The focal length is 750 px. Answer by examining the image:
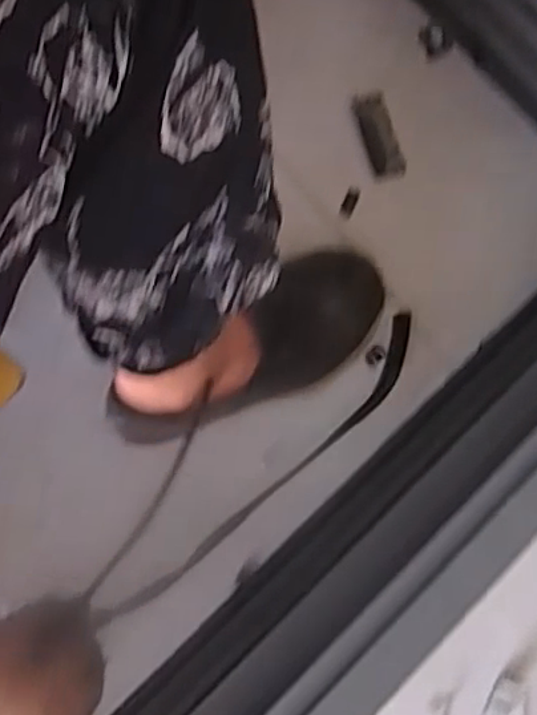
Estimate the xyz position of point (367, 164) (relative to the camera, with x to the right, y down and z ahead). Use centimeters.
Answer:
(9.0, -17.9, 66.5)

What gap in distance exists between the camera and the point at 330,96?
0.67m

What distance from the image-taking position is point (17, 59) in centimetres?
19.4

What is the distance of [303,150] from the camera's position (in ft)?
2.20

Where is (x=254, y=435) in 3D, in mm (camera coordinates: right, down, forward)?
(-11, 59, 633)

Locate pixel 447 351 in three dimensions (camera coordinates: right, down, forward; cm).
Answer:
(15.0, -0.9, 63.3)

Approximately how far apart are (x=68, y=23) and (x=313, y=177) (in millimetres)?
480

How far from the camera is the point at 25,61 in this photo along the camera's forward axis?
0.20 metres

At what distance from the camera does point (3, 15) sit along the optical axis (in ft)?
0.61

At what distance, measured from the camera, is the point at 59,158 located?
0.767ft

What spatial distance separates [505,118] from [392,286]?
0.19 meters

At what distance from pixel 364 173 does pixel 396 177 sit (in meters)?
0.03

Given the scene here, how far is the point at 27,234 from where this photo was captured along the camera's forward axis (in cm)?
25.4

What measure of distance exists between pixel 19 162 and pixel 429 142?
1.682ft

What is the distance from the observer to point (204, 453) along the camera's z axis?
2.070ft

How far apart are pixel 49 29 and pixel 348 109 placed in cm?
51.4

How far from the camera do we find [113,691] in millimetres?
523

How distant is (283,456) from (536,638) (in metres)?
0.25
